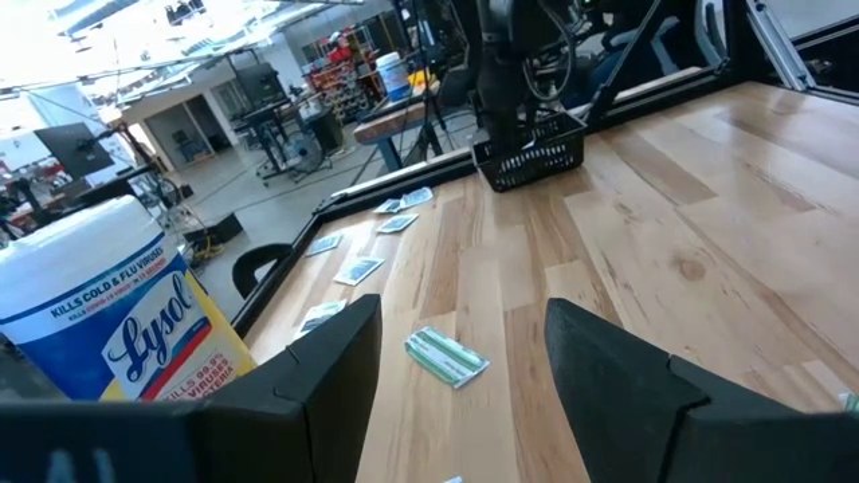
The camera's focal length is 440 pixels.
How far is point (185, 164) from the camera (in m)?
4.890
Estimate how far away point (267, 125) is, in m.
4.788
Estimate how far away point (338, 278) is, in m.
0.586
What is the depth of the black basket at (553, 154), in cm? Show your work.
Actual span ≈ 15.6 cm
Edges: (480, 170), (584, 134)
Apparent span = √((584 - 480)² + (170 - 134)²) = 110 px
Depth = focal length × actual span / apparent span = 440 × 15.6 / 110 = 62.4 cm
